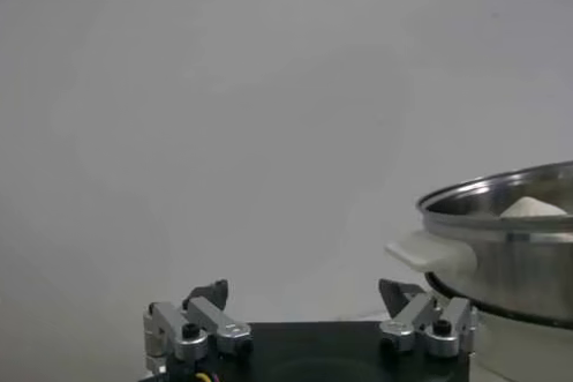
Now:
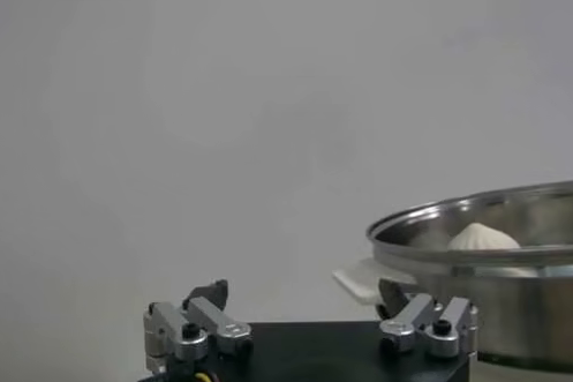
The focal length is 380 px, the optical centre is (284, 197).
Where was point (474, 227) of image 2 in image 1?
[525, 201]
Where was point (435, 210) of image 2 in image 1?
[485, 185]
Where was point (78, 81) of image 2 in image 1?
[130, 69]
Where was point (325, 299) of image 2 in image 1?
[369, 276]
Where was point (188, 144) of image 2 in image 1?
[234, 127]
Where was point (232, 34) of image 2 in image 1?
[274, 16]
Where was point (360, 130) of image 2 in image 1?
[403, 108]
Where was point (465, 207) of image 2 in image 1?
[516, 181]
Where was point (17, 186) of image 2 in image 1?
[79, 170]
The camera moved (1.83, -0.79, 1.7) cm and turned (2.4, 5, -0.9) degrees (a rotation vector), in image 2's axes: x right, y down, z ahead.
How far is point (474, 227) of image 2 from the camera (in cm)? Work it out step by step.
Same point in image 1: (525, 201)
Lens distortion: small
With the camera's turn undone = (525, 201) rotated by (-2.4, -5, 0.9) degrees = (481, 220)
Disparity in x = 481 − 474 = 7 px, too small to triangulate
Depth ≈ 41.0 cm
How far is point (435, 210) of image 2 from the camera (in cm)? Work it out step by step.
Same point in image 1: (485, 185)
Lens distortion: small
With the camera's turn undone = (485, 185) rotated by (-2.4, -5, 0.9) degrees = (444, 204)
Disparity in x = 444 − 435 = 9 px, too small to triangulate
Depth ≈ 46.3 cm
